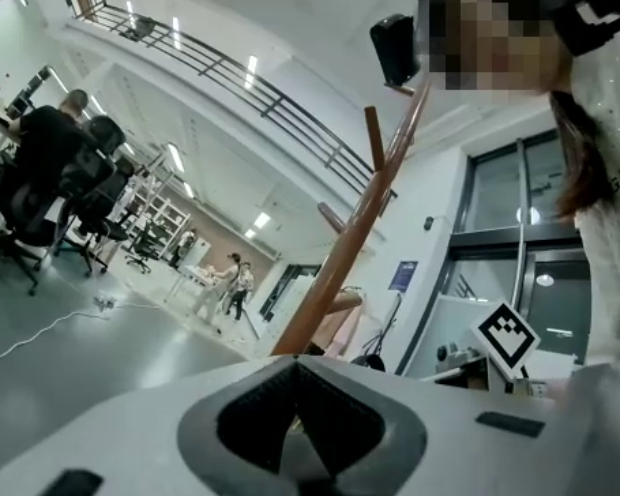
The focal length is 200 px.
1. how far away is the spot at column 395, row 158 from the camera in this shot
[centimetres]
28.8 cm
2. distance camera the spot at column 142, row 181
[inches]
83.7 in
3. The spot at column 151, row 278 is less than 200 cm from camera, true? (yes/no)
no
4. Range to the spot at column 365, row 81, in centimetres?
339.9 cm
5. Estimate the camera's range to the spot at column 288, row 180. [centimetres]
310.7 cm
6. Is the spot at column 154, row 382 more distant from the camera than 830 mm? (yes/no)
yes
